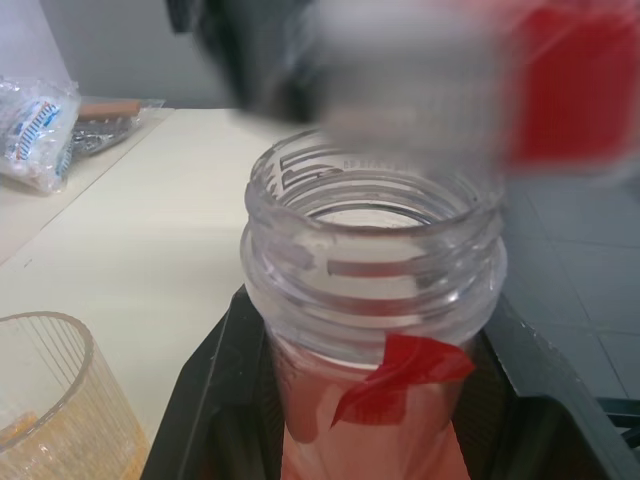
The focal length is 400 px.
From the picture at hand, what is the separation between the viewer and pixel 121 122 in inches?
21.55

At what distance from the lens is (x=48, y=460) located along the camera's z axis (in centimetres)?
13.4

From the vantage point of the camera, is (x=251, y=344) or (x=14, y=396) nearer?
(x=251, y=344)

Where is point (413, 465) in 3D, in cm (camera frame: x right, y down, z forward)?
(1.8, 4.1, 7.1)

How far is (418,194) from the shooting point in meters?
0.072

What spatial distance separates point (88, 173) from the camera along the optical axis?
0.470 m

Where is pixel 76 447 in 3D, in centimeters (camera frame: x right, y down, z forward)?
(-8.7, 7.5, 14.2)

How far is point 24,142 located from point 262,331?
48.1cm

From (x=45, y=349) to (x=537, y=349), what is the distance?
0.192 meters

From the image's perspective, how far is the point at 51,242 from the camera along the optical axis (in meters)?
0.363

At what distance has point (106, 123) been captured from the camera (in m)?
0.538

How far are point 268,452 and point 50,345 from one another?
0.509ft

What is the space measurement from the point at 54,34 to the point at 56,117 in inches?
16.68

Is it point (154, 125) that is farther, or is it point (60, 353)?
point (154, 125)

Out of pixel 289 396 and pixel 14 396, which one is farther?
pixel 14 396

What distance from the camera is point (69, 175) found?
467 millimetres

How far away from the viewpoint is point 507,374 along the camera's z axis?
57mm

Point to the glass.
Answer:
(50,399)
